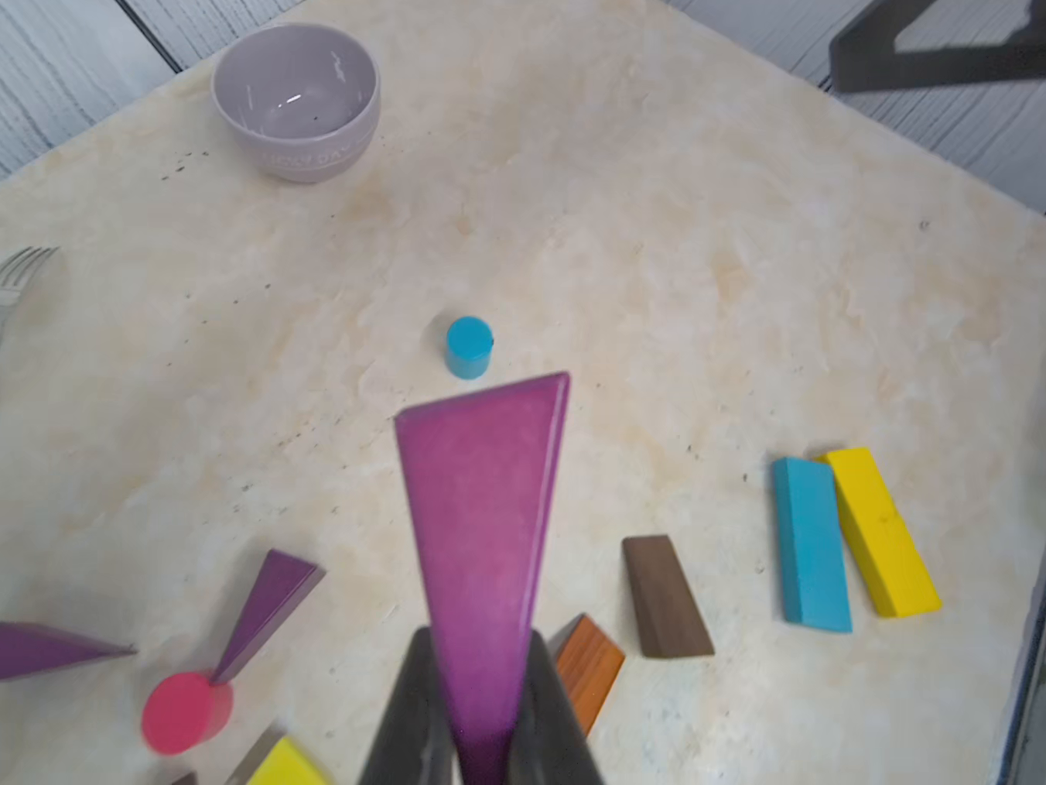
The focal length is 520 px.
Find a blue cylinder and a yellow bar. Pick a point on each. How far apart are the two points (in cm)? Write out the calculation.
Blue cylinder: at (467, 344), depth ≈ 31.6 cm
Yellow bar: at (880, 541), depth ≈ 30.3 cm
Gap across the image ≈ 26.2 cm
Depth gap = 31.6 - 30.3 = 1.3 cm
Distance = √(gap across the image² + depth gap²) = √(26.2² + 1.3²) = 26.2 cm
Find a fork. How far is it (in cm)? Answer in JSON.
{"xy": [3, 286], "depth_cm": 32.6}
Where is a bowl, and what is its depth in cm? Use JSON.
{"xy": [297, 86], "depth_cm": 39.1}
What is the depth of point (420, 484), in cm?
6.6
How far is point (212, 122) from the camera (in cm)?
41.3
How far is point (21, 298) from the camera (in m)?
0.334
